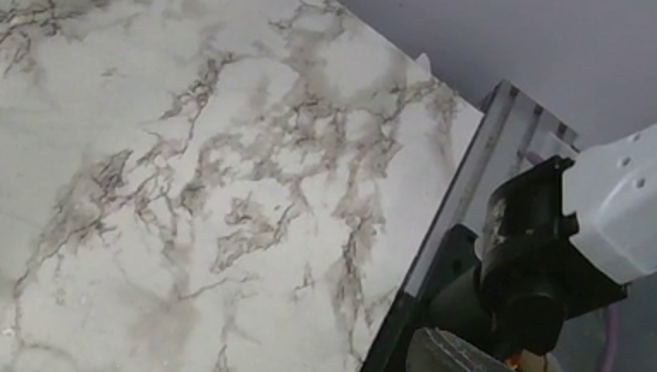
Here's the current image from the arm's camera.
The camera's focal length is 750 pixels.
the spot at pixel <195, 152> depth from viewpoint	51.9 centimeters
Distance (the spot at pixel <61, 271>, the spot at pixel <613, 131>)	54.9 centimeters
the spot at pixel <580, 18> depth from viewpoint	69.7 centimeters
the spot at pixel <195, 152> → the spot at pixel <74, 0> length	14.9 centimeters
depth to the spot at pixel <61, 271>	41.5 centimeters
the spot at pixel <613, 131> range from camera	75.3 centimeters
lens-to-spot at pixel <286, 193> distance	54.0 centimeters
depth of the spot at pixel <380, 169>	60.7 centimeters
